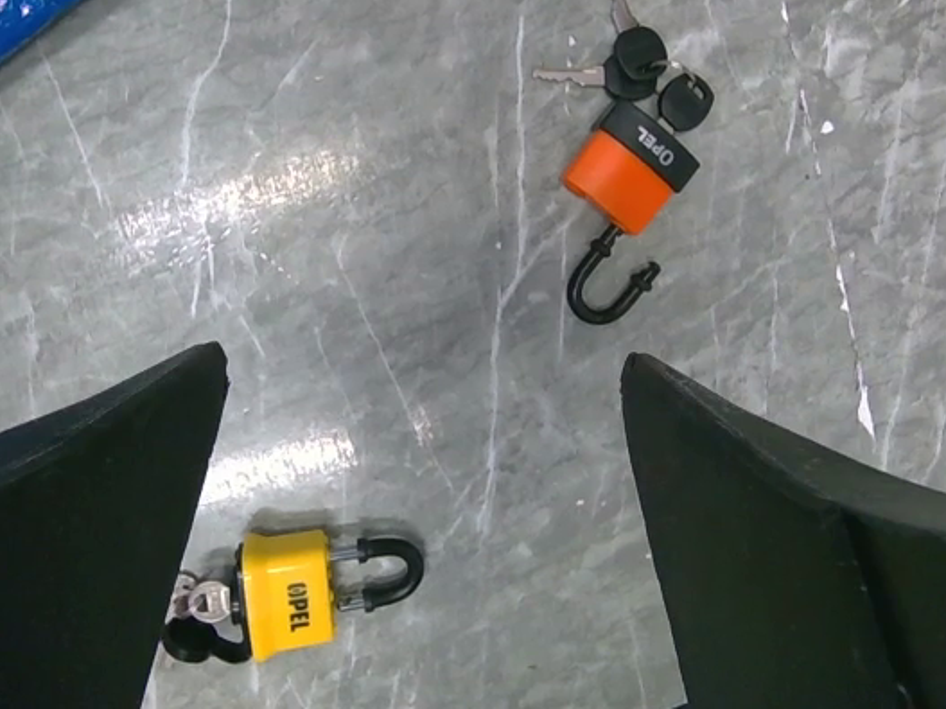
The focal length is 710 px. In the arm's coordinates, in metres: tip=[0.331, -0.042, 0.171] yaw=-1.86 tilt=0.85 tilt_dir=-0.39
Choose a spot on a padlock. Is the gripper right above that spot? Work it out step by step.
Padlock: pixel (282, 600)
Spot straight below the gripper: (394, 307)
Error right in the picture ≈ -0.045 m
Error up in the picture ≈ -0.119 m
Picture right, in the arm's axes = (cos(yaw), sin(yaw)) = (cos(-1.86), sin(-1.86)) = (-0.285, -0.958)
Picture up, in the arm's axes = (-sin(yaw), cos(yaw)) = (0.958, -0.285)
Move = error right * picture right + error up * picture up = -0.045 * (-0.285, -0.958) + (-0.119) * (0.958, -0.285) = (-0.101, 0.077) m
New position = tip + move = (0.331, -0.042) + (-0.101, 0.077) = (0.230, 0.035) m
Distance to move = sqrt((-0.101)^2 + 0.077^2) = 0.127 m
Lined up (within 0.02 m)? 0.127 >= 0.02, so no
